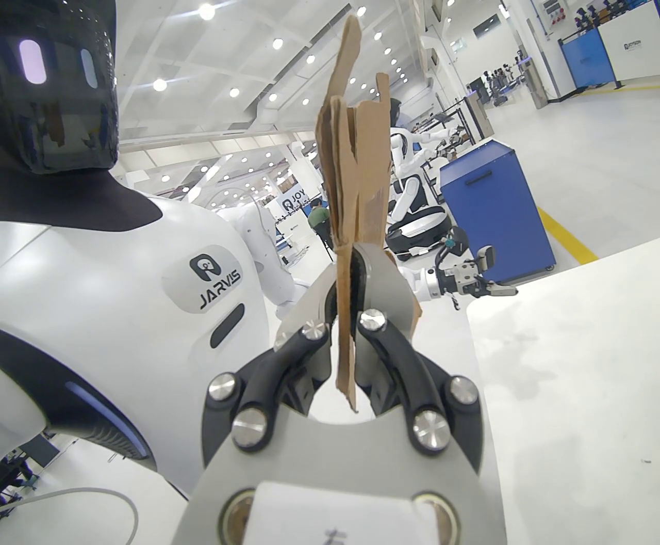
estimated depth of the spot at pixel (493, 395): 19.9 in
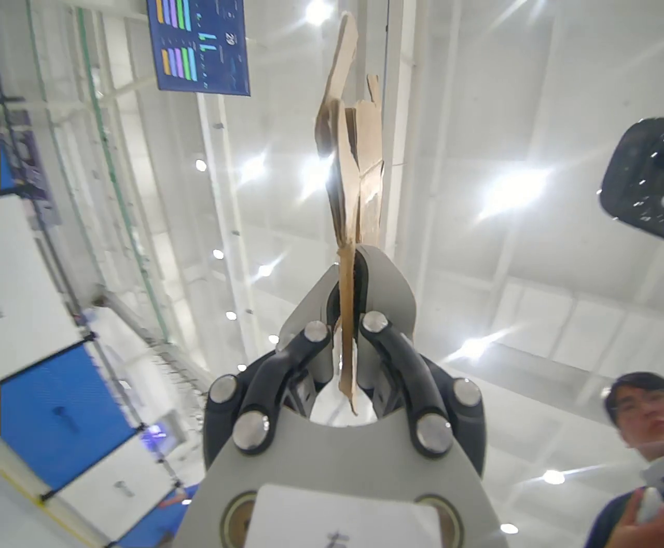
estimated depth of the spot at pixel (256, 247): 193.9 in
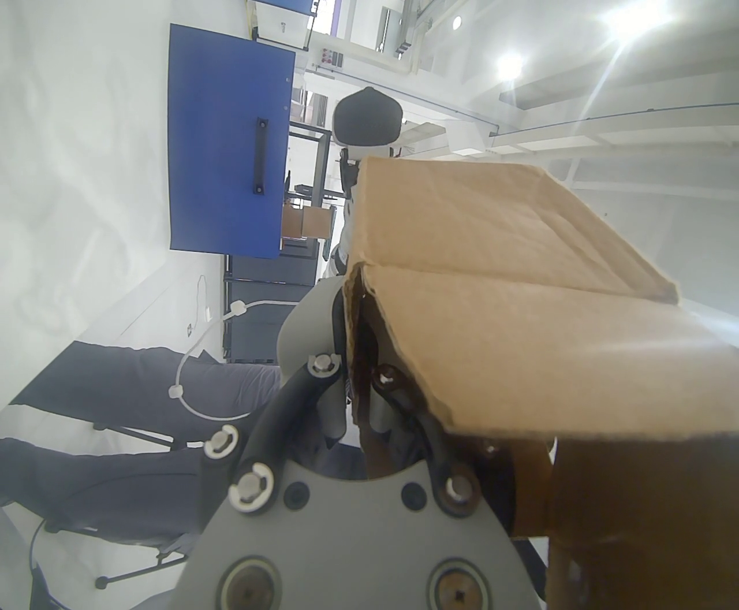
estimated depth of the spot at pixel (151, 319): 77.5 in
